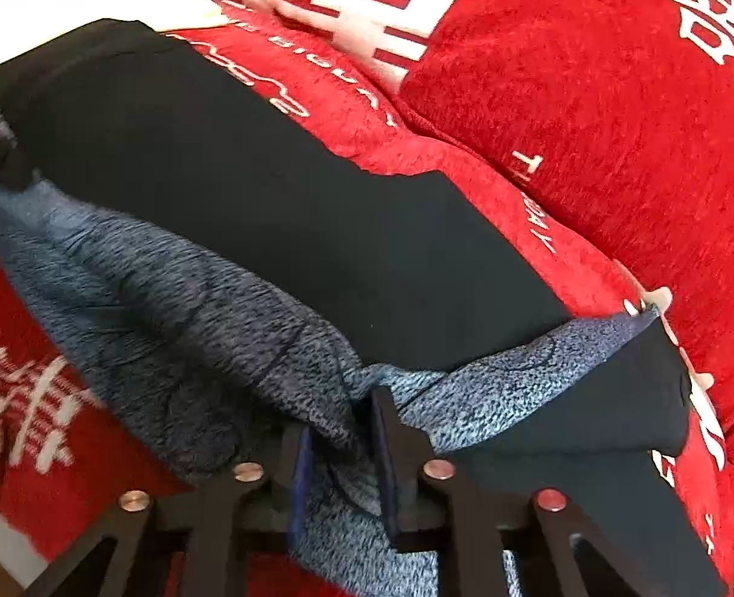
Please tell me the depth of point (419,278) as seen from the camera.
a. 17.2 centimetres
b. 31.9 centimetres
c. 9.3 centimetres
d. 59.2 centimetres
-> a. 17.2 centimetres
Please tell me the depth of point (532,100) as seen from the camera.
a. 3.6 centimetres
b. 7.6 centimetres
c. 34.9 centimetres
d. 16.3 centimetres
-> c. 34.9 centimetres
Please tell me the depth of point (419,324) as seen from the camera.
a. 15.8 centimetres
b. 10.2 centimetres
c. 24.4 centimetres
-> a. 15.8 centimetres
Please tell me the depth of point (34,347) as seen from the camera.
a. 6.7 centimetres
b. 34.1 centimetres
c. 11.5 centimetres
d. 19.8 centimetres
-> c. 11.5 centimetres
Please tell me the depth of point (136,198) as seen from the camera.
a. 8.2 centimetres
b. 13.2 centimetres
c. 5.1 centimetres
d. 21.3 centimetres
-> b. 13.2 centimetres
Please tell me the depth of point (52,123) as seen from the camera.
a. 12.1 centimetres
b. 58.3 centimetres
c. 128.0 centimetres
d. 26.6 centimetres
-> a. 12.1 centimetres
